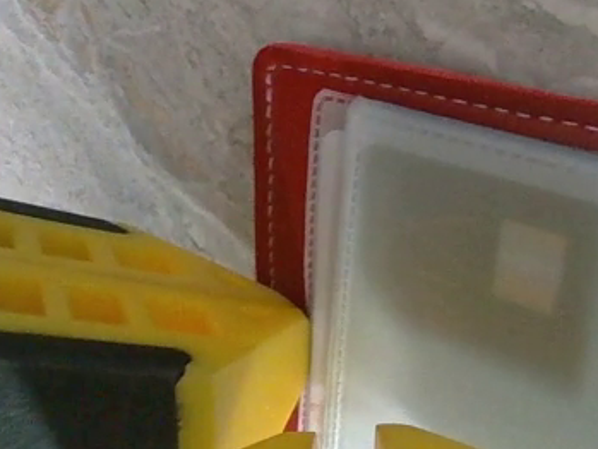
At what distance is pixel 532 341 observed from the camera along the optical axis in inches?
3.48

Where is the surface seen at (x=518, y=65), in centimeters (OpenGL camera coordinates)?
(2.9, 2.1, -8.7)

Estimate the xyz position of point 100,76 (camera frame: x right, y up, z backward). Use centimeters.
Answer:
(-4.3, 3.2, -14.8)

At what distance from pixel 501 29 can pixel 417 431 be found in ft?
0.177

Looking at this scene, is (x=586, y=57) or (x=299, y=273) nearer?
(x=586, y=57)

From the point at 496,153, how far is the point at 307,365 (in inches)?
2.14

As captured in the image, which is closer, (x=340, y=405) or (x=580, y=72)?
(x=580, y=72)

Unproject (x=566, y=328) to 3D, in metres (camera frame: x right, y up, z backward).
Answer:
(0.034, -0.013, -0.084)

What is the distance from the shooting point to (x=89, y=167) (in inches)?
6.34

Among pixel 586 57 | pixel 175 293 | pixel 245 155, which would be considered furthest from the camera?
pixel 245 155

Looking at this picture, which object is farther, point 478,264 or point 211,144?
point 211,144

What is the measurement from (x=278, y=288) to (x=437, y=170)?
4.3 cm

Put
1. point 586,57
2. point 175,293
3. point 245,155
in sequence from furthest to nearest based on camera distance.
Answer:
1. point 245,155
2. point 175,293
3. point 586,57

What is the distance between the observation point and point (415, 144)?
92mm

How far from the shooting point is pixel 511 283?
8.8cm

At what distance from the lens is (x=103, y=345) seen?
0.084 metres

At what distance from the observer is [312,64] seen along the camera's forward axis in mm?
104

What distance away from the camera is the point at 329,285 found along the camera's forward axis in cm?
11.0

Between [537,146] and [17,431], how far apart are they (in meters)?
0.070

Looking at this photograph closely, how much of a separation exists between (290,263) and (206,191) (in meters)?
0.028

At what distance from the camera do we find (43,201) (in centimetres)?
18.0

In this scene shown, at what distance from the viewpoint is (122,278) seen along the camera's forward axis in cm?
10.2
